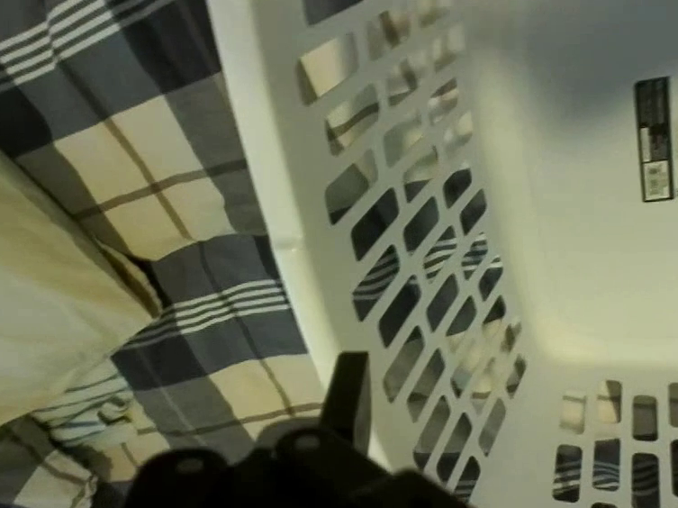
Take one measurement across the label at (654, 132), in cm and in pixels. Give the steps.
Real size ~ 9.6 cm
Edges: (651, 79), (659, 200)
Apparent size = sqrt((659 - 651)**2 + (200 - 79)**2) = 121 px
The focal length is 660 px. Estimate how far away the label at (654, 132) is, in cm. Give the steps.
Depth = focal length * real size / apparent size = 660 * 9.6 / 121 = 52.4 cm
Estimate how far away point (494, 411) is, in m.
0.597
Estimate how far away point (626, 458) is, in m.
0.580
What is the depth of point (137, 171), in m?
0.644
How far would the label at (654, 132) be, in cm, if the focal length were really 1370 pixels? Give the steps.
Depth = focal length * real size / apparent size = 1370 * 9.6 / 121 = 108.7 cm
